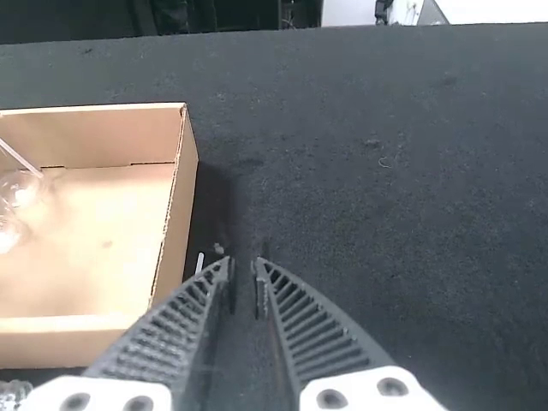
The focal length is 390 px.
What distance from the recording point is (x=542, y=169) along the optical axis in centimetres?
30.1

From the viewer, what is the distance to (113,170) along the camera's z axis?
0.338 meters

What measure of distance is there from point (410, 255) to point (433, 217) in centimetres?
3.7

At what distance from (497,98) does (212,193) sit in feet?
0.884

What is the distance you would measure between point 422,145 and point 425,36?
167 millimetres

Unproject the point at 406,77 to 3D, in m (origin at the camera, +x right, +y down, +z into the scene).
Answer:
(0.134, -0.121, 0.377)

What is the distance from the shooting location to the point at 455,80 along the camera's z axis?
1.212 ft

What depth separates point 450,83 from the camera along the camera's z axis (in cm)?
36.8

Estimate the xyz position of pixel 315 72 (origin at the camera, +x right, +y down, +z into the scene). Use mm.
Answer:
(47, -131, 391)

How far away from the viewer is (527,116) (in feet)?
1.104

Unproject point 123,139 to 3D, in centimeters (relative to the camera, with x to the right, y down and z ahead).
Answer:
(-11.9, -5.1, 31.9)

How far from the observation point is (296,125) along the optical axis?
348 millimetres

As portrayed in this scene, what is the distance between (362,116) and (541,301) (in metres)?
0.195

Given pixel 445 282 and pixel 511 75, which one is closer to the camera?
pixel 445 282

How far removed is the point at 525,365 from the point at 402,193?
0.133 m

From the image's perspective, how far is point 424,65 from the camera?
1.268 feet

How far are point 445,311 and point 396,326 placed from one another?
0.033m

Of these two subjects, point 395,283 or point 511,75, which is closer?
point 395,283

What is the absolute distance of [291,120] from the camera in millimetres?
352

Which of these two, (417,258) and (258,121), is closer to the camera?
(417,258)

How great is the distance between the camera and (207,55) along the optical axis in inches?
16.69
